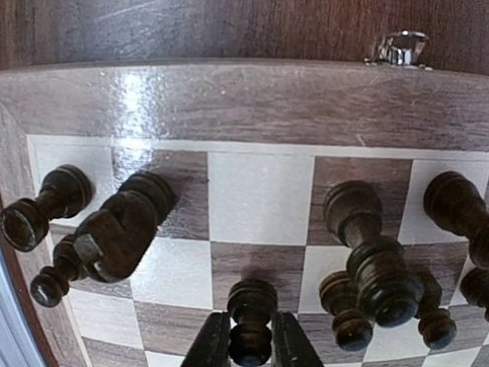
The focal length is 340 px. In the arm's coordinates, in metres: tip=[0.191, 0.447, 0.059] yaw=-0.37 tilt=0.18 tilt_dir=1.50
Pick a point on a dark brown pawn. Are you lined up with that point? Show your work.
Dark brown pawn: at (479, 292)
Going straight down, the gripper lands at: (256, 255)
Gap right in the image ≈ 0.082 m
Gap up in the image ≈ -0.001 m
Image right, in the arm's axes = (cos(yaw), sin(yaw)) = (cos(-0.37), sin(-0.37)) = (0.932, -0.362)
Image up, in the arm's axes = (-sin(yaw), cos(yaw)) = (0.362, 0.932)
Move = gap right * image right + gap up * image up = 0.082 * (0.932, -0.362) + (-0.001) * (0.362, 0.932) = (0.076, -0.031) m
Goal = tip + move = (0.191, 0.447) + (0.076, -0.031) = (0.267, 0.416) m
Length of the move = sqrt(0.076^2 + (-0.031)^2) = 0.082 m
Lined up (within 0.02 m)? 0.082 >= 0.02, so no
